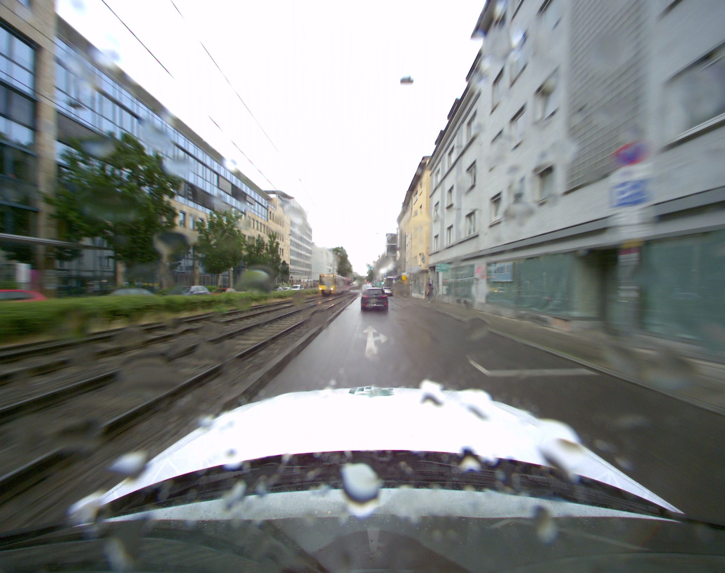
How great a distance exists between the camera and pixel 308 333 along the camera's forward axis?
8.54m

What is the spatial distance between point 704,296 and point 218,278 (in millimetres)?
34525

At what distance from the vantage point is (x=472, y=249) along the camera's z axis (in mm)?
16637

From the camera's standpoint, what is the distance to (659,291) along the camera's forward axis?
5869 millimetres

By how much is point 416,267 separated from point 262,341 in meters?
26.0

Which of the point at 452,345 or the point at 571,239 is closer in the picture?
the point at 452,345

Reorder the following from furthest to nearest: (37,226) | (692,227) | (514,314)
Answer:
(37,226)
(514,314)
(692,227)

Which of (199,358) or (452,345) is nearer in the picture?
(199,358)

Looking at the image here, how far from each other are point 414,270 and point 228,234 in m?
21.8

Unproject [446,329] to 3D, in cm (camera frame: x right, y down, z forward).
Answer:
(289, 161, 987)

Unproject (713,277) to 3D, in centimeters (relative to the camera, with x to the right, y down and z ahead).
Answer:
(627, -14, 491)

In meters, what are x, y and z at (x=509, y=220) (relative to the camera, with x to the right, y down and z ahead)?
(6.10, -2.73, 11.65)

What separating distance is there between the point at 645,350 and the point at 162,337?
11.8m

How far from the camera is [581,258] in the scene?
27.4 ft

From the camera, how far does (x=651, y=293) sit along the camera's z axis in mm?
6033

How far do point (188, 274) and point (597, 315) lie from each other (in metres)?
35.2

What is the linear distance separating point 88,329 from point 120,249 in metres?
14.1

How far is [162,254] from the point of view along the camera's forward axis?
2068 centimetres

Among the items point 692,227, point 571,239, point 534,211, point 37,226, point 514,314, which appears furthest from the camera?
point 37,226

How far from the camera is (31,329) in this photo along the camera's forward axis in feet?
23.0

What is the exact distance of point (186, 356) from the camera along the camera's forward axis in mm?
6139

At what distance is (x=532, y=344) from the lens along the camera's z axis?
6774 mm
